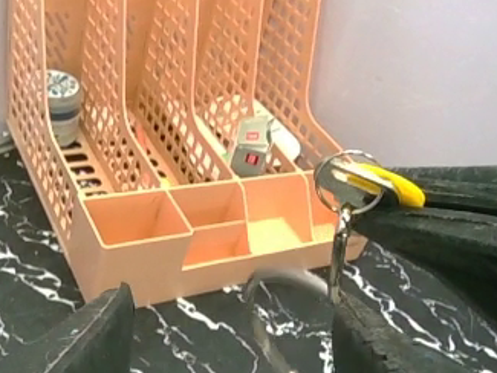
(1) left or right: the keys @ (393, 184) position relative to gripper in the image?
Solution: right
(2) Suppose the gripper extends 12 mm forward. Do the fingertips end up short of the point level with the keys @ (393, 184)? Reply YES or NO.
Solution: YES
